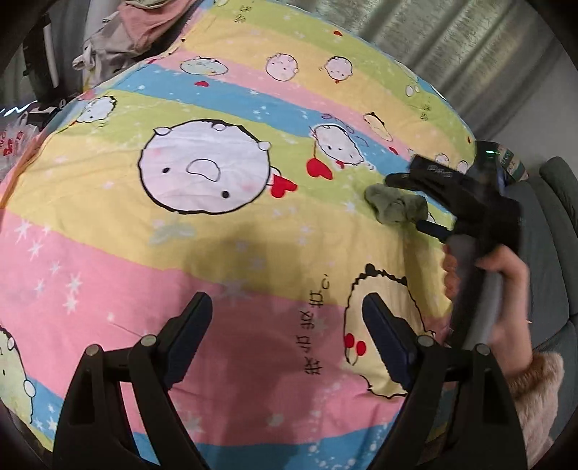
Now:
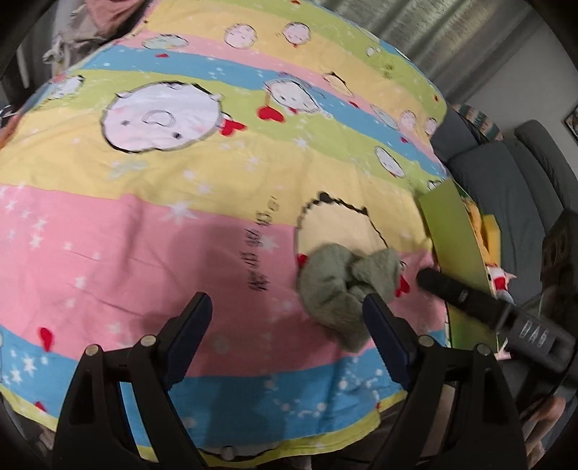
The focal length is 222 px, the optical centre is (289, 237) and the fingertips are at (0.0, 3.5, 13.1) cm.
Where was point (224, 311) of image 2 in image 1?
[279, 393]
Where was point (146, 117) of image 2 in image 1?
[190, 166]
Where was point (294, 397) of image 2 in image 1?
[331, 455]
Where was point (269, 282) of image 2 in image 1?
[320, 365]
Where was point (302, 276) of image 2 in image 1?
[350, 357]
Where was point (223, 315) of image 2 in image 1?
[278, 397]
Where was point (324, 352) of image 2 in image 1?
[361, 420]
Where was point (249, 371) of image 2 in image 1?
[298, 440]
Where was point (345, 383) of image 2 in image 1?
[375, 446]
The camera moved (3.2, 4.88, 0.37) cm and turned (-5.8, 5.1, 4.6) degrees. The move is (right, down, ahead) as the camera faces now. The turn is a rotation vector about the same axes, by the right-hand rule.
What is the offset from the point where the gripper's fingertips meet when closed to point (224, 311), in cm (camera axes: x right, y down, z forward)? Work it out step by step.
Match in image 1: (279, 393)
Lens distortion: too large to triangulate
Depth by eye ≈ 13.4 cm
Right of the camera ≈ -4.2 cm
Down from the camera ≈ 4.8 cm
From the fingertips = (right, down, depth) − fingertips = (-4.2, 4.8, 13.4) − (0.0, 3.5, 13.1) = (-4.2, 1.3, 0.3) cm
Is that point where the fingertips would close? maybe
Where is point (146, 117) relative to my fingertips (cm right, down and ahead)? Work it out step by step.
Match in image 1: (190, 166)
Lens distortion: too large to triangulate
Depth by eye ≈ 18.0 cm
Right of the camera ≈ -15.8 cm
Down from the camera ≈ -13.1 cm
From the fingertips = (right, down, depth) − fingertips = (-15.8, -13.1, 18.0) − (0.0, 3.5, 13.1) = (-15.8, -16.6, 4.9) cm
Is that point where the fingertips would close? no
